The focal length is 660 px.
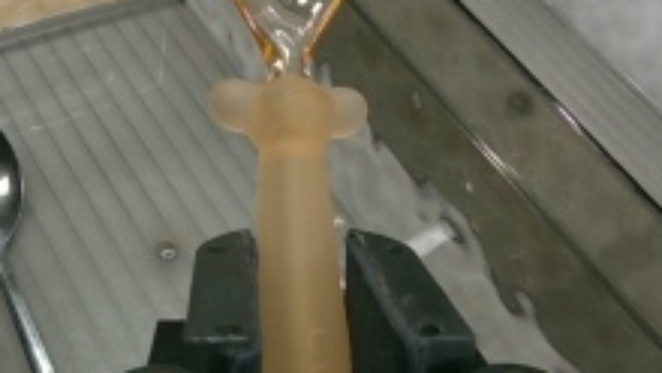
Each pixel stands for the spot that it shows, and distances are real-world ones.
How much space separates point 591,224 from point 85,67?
20.3cm

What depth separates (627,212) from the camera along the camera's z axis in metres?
0.212

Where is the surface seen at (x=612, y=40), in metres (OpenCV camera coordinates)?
(0.142, -0.074, 0.363)

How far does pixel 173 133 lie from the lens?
0.263 m

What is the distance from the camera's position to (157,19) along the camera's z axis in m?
0.297

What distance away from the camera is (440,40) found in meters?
0.239

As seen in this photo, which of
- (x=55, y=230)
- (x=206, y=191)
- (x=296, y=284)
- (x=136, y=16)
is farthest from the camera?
(x=136, y=16)

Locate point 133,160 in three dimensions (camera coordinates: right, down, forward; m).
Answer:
(-0.078, -0.010, 0.250)

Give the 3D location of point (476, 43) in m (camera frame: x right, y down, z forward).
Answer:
(0.048, -0.048, 0.233)

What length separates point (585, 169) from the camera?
21.8cm

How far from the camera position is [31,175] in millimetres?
233

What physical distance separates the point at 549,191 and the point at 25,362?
0.181 m

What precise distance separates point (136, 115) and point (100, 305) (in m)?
0.086

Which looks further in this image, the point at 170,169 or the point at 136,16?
the point at 136,16

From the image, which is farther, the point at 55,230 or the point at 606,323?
the point at 55,230

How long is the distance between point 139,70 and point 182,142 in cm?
4.1

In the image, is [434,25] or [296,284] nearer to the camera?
[296,284]

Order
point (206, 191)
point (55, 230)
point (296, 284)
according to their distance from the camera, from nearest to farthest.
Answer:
point (296, 284) < point (55, 230) < point (206, 191)

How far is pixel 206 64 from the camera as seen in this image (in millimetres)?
290

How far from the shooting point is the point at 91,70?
270 millimetres

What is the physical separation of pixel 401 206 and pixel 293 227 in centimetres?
16.2

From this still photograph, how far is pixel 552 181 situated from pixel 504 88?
0.035 m

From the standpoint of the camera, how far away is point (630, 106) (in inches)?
13.92
